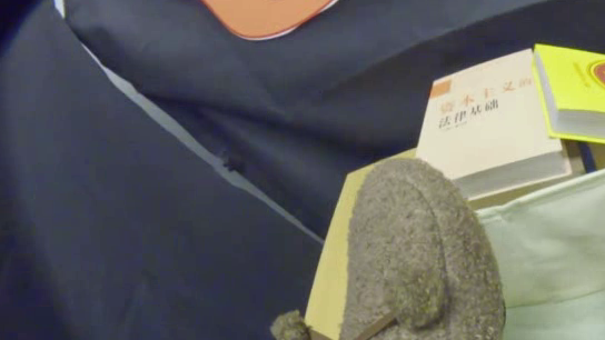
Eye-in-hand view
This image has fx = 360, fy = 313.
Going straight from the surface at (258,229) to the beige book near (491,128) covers 69 centimeters.
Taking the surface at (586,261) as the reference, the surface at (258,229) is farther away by 72 centimeters.
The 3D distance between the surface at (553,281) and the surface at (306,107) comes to 62 centimeters.
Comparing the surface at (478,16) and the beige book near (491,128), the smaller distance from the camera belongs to the beige book near (491,128).
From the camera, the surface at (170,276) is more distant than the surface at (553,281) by 58 centimeters.
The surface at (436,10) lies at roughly 52 centimeters from the camera.
